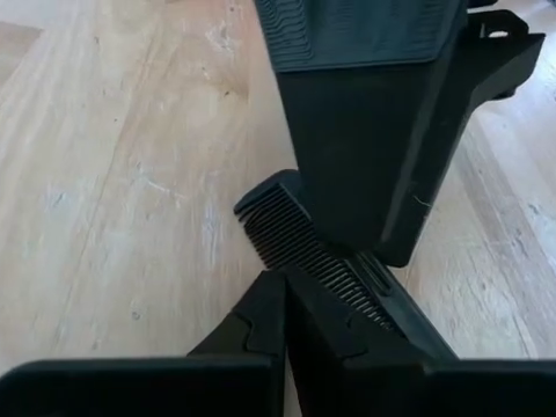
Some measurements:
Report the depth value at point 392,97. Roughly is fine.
approximately 9 cm

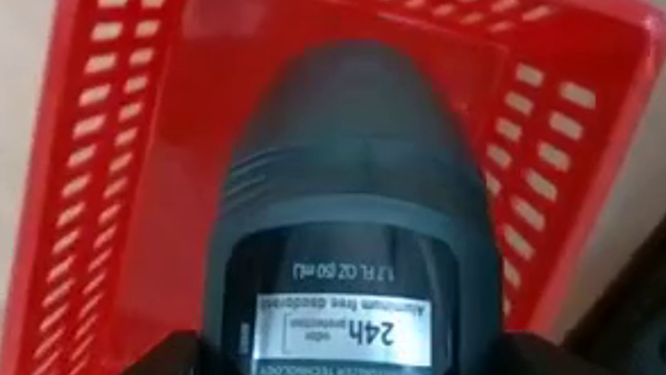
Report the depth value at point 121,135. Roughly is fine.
approximately 18 cm

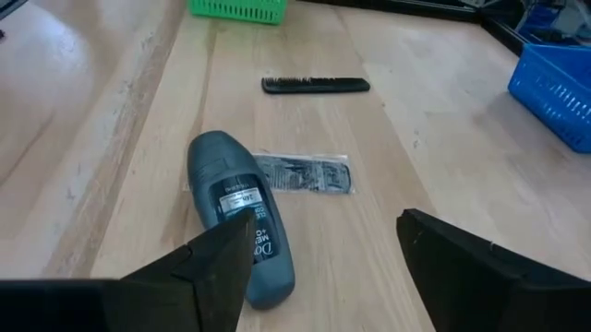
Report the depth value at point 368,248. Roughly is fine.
approximately 21 cm

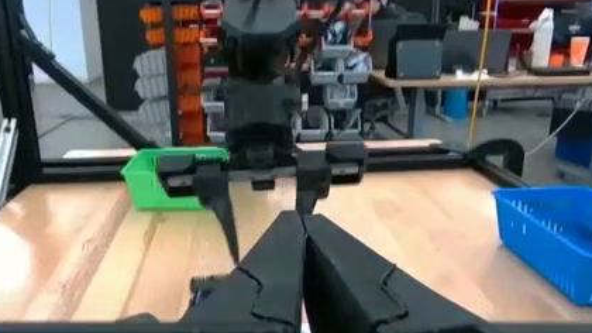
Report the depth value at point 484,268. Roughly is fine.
approximately 49 cm

